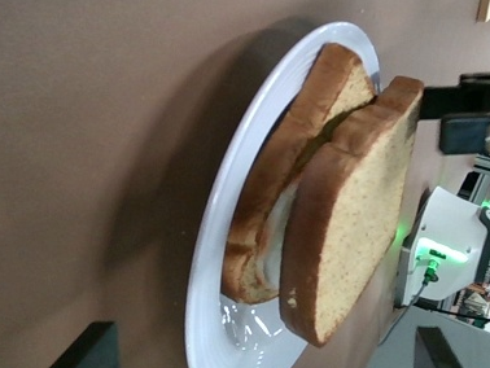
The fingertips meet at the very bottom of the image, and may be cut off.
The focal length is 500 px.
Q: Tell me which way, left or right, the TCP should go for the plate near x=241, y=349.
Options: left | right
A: left
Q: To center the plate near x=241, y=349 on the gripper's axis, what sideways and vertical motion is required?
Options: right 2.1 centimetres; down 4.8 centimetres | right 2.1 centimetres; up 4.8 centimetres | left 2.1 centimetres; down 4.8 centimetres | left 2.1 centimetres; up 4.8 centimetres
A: left 2.1 centimetres; down 4.8 centimetres
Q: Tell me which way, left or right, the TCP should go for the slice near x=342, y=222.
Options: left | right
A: right
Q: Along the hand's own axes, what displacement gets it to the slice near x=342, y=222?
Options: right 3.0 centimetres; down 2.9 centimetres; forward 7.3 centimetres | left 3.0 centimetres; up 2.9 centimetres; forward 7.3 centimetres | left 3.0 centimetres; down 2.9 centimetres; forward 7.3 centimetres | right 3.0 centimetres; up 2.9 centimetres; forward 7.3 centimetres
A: right 3.0 centimetres; up 2.9 centimetres; forward 7.3 centimetres
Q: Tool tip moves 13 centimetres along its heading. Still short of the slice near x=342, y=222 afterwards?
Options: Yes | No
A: No
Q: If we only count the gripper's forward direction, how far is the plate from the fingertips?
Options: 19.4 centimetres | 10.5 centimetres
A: 10.5 centimetres
